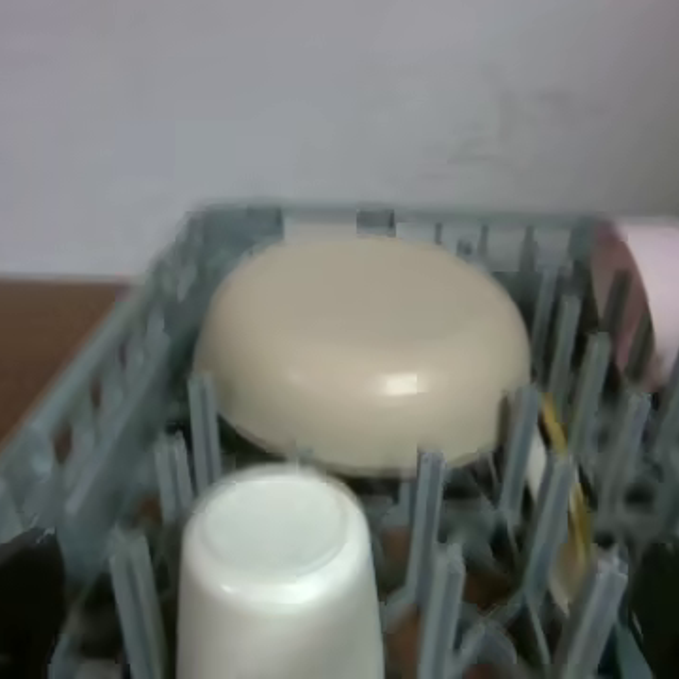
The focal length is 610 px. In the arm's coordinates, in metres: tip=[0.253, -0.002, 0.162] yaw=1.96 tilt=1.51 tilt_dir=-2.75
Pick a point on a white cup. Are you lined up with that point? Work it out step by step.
White cup: at (276, 578)
Going straight down, the gripper lands: below the picture
Offset right in the picture ≈ -0.019 m
Offset up in the picture ≈ 0.052 m
Picture right, in the arm's axes = (cos(yaw), sin(yaw)) = (cos(1.96), sin(1.96)) = (-0.379, 0.925)
Picture up, in the arm's axes = (-sin(yaw), cos(yaw)) = (-0.925, -0.379)
Move = offset right × picture right + offset up × picture up = -0.019 × (-0.379, 0.925) + 0.052 × (-0.925, -0.379) = (-0.041, -0.037) m
New position = tip + move = (0.253, -0.002) + (-0.041, -0.037) = (0.212, -0.039) m
Distance to move = √((-0.041)² + (-0.037)²) = 0.055 m
Lined up (within 0.02 m)? 0.055 ≥ 0.02, so no
